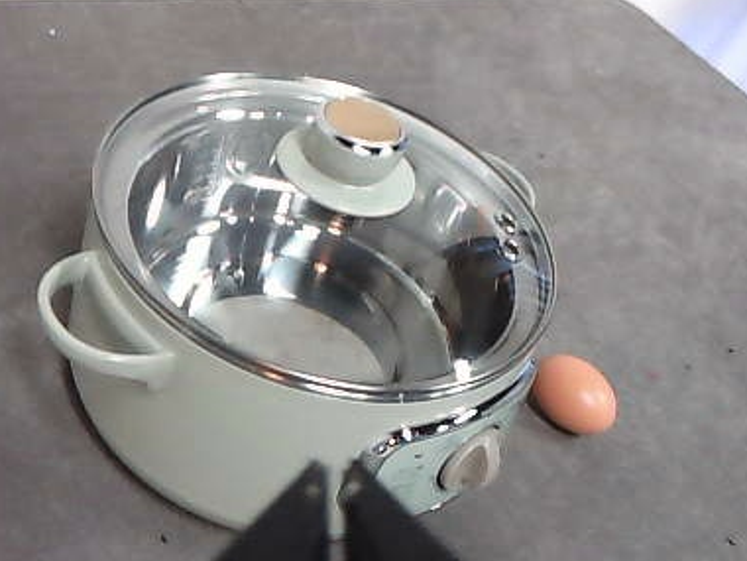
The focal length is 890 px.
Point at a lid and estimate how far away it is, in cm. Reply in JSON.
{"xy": [313, 231], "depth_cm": 54.5}
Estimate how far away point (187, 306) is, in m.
0.526
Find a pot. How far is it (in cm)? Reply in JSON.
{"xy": [309, 280], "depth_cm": 56.7}
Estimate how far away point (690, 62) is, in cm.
103.8
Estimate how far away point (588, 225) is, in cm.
74.9
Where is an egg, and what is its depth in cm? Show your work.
Position in the image: (571, 392)
Edges: (565, 430), (587, 362)
Apparent span = √((587 − 565)² + (430 − 362)²) = 71 px
Actual span ≈ 4.6 cm
Distance = focal length × actual span ÷ apparent span = 890 × 4.6 ÷ 71 = 57.7 cm
